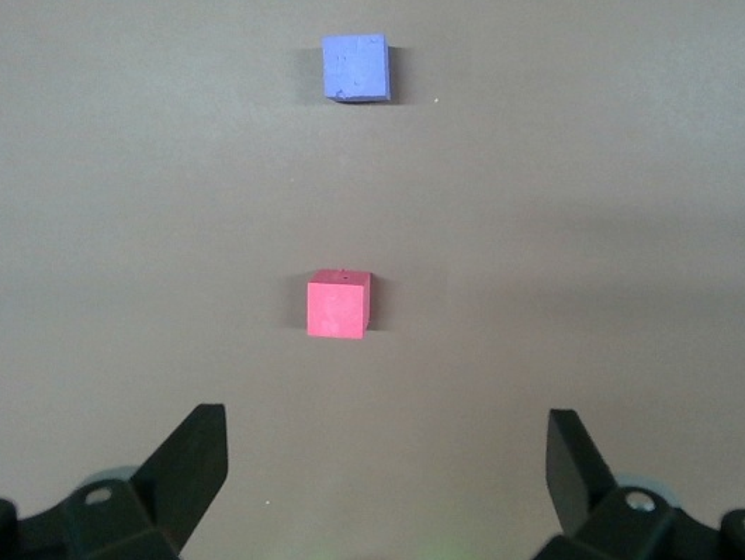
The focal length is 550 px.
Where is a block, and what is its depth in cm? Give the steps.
Pixel: (356, 59)
Edge pixels: (354, 36), (358, 102)
Span in the image = sqrt((358 - 354)^2 + (102 - 36)^2) = 66 px
True span: about 6.3 cm
Depth = focal length * true span / span in the image = 550 * 6.3 / 66 = 52.5 cm
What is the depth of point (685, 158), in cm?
60.2
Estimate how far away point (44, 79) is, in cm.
60.0
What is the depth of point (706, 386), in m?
0.645
